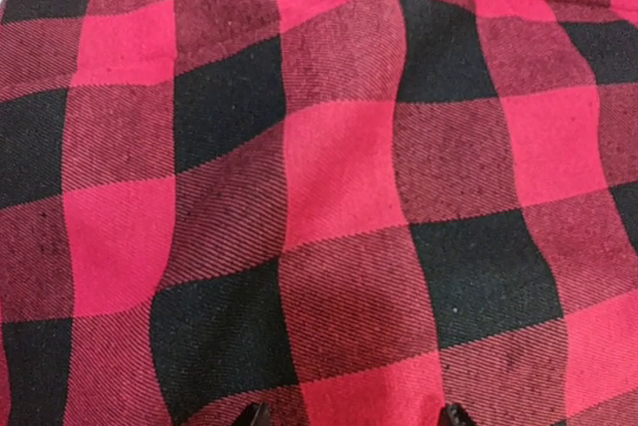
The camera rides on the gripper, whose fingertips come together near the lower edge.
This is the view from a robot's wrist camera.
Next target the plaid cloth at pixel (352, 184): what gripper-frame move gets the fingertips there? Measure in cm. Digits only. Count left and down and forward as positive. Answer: [+0, -5, +5]
